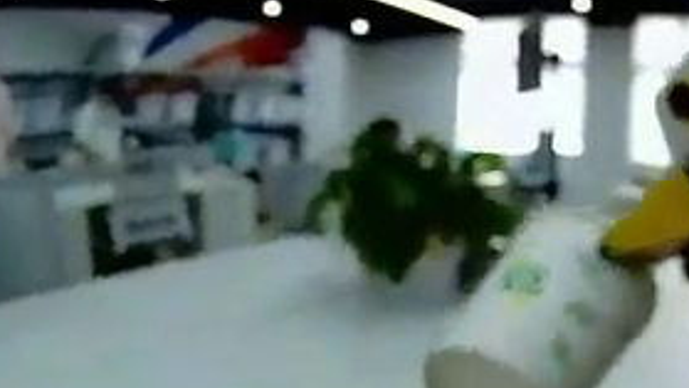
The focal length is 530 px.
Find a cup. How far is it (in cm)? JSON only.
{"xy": [554, 315], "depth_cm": 17.5}
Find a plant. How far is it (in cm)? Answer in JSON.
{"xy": [411, 198], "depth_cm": 80.4}
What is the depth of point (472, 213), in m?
0.86
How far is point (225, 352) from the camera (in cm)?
69.9
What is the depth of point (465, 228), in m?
0.87
